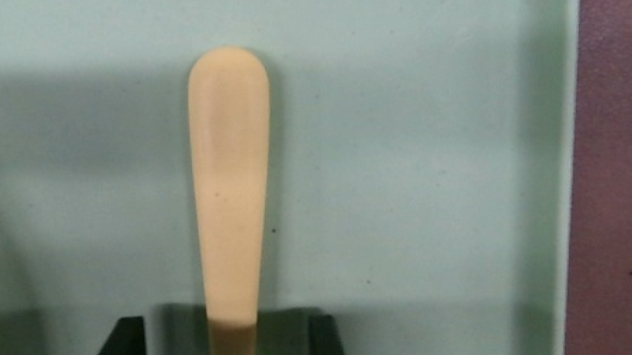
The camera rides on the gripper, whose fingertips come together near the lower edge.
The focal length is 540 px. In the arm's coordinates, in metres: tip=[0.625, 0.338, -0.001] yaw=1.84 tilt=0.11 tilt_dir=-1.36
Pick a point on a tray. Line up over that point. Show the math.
Tray: pixel (11, 31)
Spot straight below the gripper: (227, 344)
Offset right in the image ≈ -0.059 m
Offset up in the image ≈ 0.094 m
Image right, in the arm's axes = (cos(yaw), sin(yaw)) = (cos(1.84), sin(1.84)) = (-0.266, 0.964)
Image up, in the arm's axes = (-sin(yaw), cos(yaw)) = (-0.964, -0.266)
Move = offset right · image right + offset up · image up = -0.059 · (-0.266, 0.964) + 0.094 · (-0.964, -0.266) = (-0.075, -0.082) m
Target = tip + move = (0.625, 0.338) + (-0.075, -0.082) = (0.550, 0.256) m
Length of the move = √((-0.075)² + (-0.082)²) = 0.111 m
Lined up before the move (within 0.02 m)? 0.111 ≥ 0.02, so no
